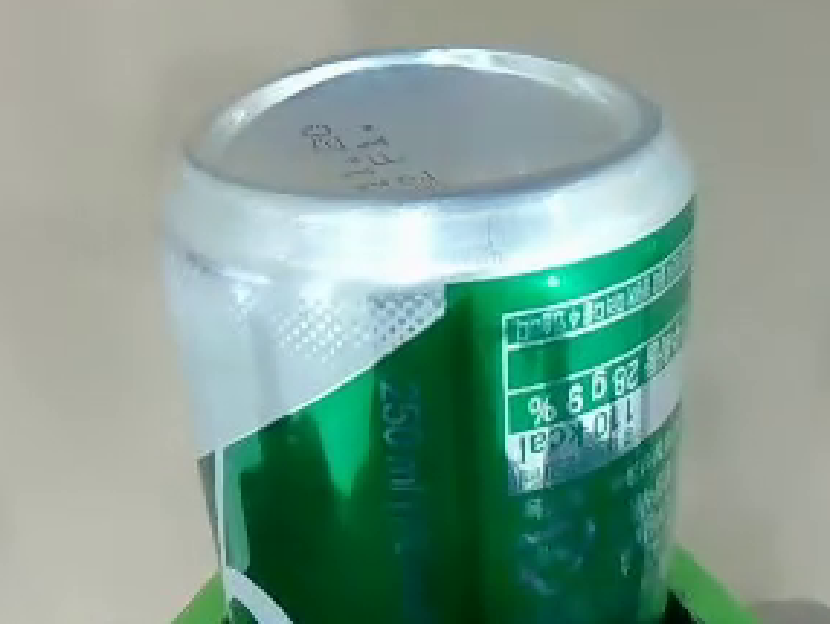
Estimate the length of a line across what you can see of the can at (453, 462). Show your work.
Real span ≈ 4.4 cm
Edge pixels: (201, 462), (674, 462)
Span in pixels = 674 - 201 = 473 px
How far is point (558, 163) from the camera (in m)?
0.084
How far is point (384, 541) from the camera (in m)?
0.085
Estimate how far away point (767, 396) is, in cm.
24.1
